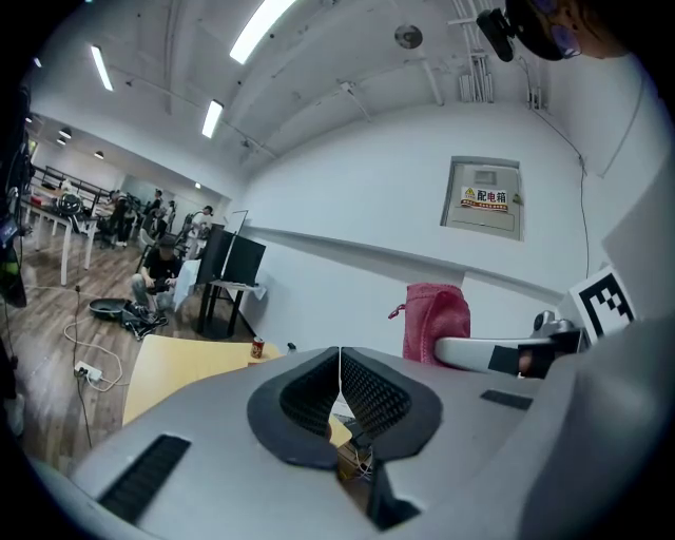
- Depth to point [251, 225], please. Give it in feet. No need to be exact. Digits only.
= 8
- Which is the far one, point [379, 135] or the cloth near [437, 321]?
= point [379, 135]
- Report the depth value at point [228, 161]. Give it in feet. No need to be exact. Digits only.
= 11
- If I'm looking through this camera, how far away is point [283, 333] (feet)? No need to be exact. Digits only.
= 5
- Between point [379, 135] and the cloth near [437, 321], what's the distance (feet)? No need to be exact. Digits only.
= 6
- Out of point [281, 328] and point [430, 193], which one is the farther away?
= point [281, 328]
